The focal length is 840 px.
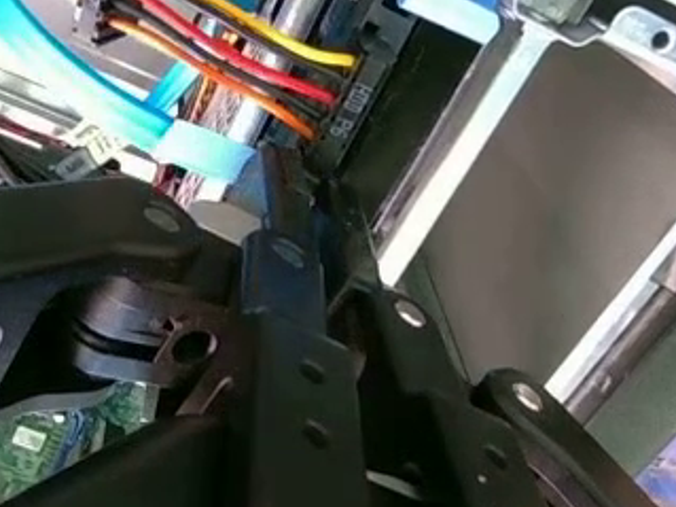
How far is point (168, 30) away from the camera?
0.145 metres

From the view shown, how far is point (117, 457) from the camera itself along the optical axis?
0.255ft

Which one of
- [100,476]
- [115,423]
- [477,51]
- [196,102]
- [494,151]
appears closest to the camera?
[100,476]

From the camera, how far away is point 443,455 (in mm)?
93

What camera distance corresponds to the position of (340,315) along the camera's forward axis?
5.04 inches

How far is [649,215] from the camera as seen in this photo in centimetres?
19.9

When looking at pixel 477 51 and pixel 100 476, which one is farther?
pixel 477 51

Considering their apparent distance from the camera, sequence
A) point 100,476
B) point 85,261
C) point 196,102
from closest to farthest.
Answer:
point 100,476
point 85,261
point 196,102

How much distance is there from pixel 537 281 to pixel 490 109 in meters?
0.091

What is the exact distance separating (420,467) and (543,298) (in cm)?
14.3

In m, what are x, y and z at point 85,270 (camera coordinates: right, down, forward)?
(-0.030, 0.002, 0.096)

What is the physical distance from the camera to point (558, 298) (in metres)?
0.225

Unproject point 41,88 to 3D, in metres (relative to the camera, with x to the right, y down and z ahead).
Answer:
(-0.109, -0.061, 0.299)

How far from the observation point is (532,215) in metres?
0.253

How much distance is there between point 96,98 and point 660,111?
0.133m

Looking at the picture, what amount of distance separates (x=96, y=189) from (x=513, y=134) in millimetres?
200

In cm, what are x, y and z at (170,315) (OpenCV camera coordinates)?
(-2.2, 0.8, 10.9)

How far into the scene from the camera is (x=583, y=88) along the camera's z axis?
0.252 meters

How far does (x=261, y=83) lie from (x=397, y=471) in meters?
0.078

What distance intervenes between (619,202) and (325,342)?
136 mm

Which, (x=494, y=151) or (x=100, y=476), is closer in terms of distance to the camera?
(x=100, y=476)

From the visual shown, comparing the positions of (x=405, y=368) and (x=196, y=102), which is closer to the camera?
(x=405, y=368)

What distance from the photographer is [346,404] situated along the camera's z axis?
89 millimetres
